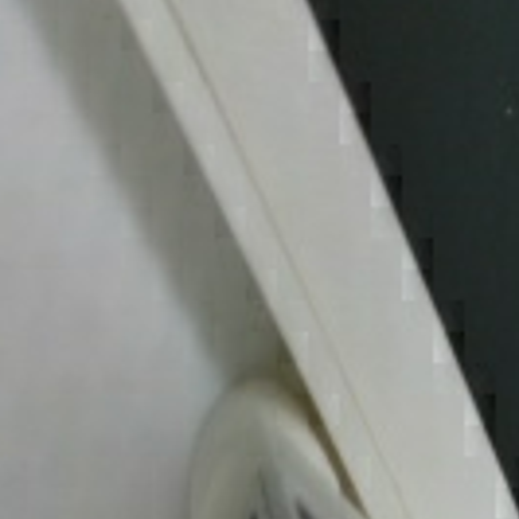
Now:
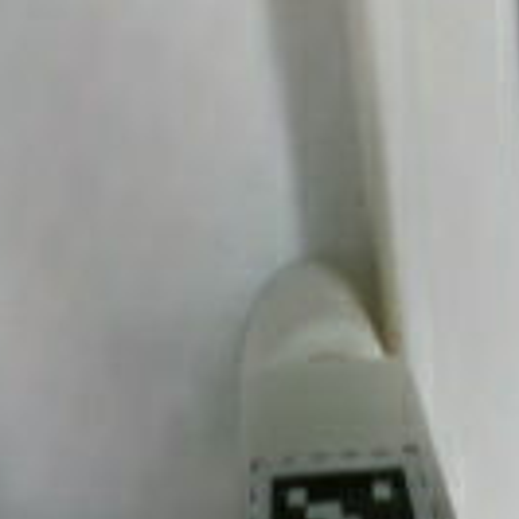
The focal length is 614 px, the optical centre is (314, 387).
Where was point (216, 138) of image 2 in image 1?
[125, 336]
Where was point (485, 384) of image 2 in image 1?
[404, 393]
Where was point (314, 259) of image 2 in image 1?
[234, 384]
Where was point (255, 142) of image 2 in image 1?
[160, 316]
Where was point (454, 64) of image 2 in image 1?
[304, 141]
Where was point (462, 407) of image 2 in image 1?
[388, 428]
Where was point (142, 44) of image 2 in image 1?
[41, 302]
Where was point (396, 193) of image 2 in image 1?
[280, 285]
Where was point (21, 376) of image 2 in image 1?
out of view
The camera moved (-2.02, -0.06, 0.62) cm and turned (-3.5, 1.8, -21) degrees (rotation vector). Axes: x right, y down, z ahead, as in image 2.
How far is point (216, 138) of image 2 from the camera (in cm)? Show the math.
In image 1: (125, 336)
Lens distortion: small, but non-square pixels can throw off triangulation
Depth ≈ 13.5 cm
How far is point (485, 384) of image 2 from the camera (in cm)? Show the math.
In image 1: (404, 393)
Lens distortion: small
Corrected for the turn = (404, 393) rotated by (3.5, -1.8, 21) degrees = (383, 385)
Shift in x = 383 - 485 = -102 px
Pixels from centre = 383 - 314 = 69 px
Depth = (focal length × move right - pixels from centre × move ahead) / shift = (614 × (-2.02) - 69 × 0.62) / (-102) = (-1240.28 - 42.78) / (-102) = -1283.06 / (-102) = 12.6 cm
